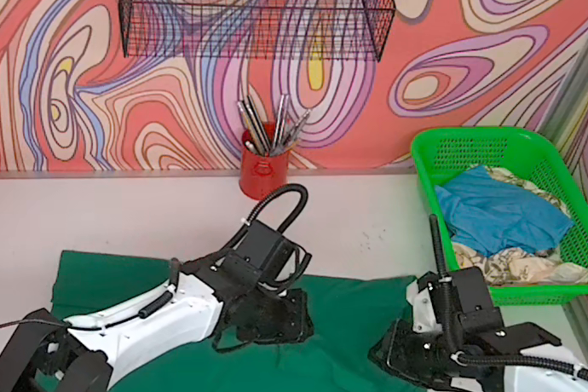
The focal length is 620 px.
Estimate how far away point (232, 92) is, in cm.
114.9
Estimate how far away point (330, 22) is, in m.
1.06
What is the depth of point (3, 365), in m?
0.53
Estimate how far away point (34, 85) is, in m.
1.13
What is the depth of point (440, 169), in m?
1.24
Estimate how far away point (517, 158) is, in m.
1.18
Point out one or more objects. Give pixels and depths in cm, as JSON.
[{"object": "metal utensils in cup", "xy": [267, 138], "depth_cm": 117.6}, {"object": "teal blue t shirt", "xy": [484, 212], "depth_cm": 111.0}]
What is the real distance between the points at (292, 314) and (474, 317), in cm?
22.4
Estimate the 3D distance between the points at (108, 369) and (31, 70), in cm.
76.0
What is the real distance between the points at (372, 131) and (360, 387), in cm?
51.0
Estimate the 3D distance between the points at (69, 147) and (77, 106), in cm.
9.6
